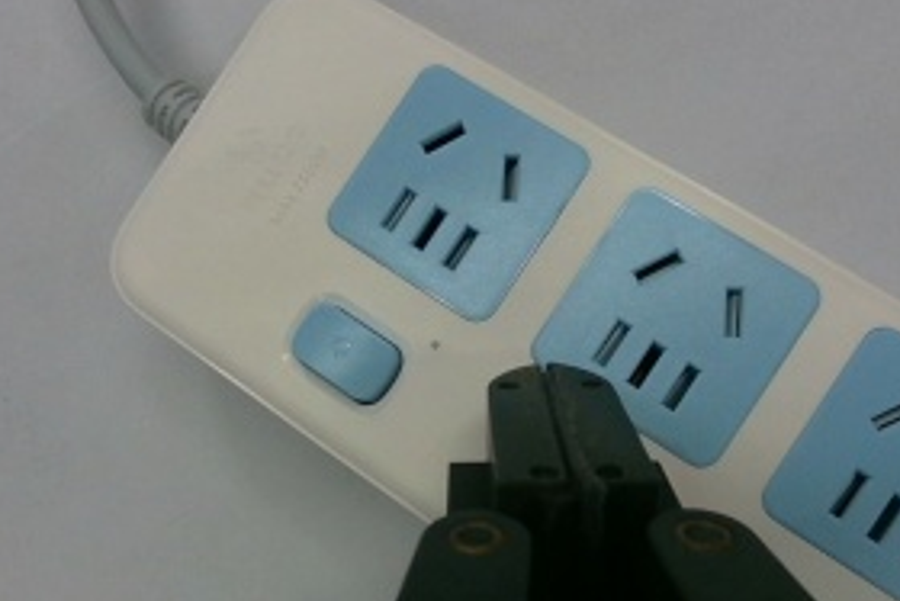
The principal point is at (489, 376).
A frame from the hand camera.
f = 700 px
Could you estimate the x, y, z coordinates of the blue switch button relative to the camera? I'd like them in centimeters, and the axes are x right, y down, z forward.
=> (-2.3, -0.5, 11.6)
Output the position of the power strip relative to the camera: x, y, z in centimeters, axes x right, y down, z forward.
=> (-4.7, -3.7, 12.4)
